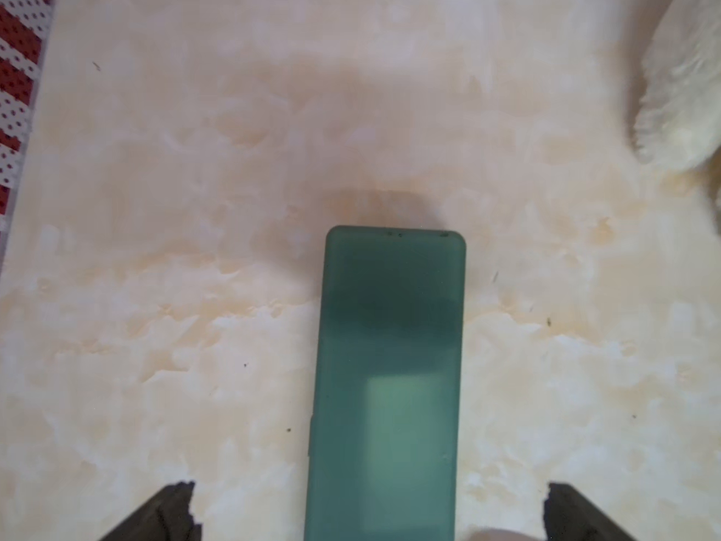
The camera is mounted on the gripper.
Is the dark green case located at x=387, y=369 within 0.01 metres of where the gripper's forward line would pass? Format: JSON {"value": false}
In the direction the gripper is pointing, would moving 0.03 metres take the fingertips beyond the dark green case located at x=387, y=369? Format: JSON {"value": false}
